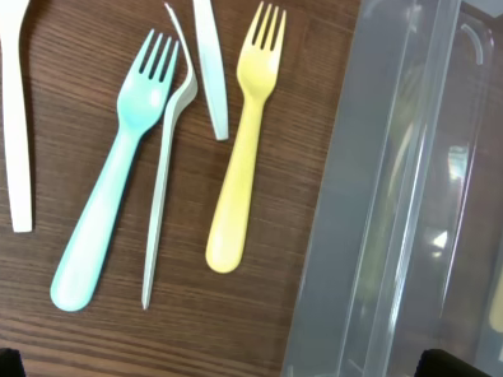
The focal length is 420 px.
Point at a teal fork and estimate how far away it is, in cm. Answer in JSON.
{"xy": [144, 89], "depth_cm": 23.1}
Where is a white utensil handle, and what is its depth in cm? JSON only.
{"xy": [14, 119], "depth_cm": 21.5}
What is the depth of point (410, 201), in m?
0.177
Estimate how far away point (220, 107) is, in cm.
24.6
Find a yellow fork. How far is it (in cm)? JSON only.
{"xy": [257, 66], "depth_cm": 24.9}
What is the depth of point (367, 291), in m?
0.199
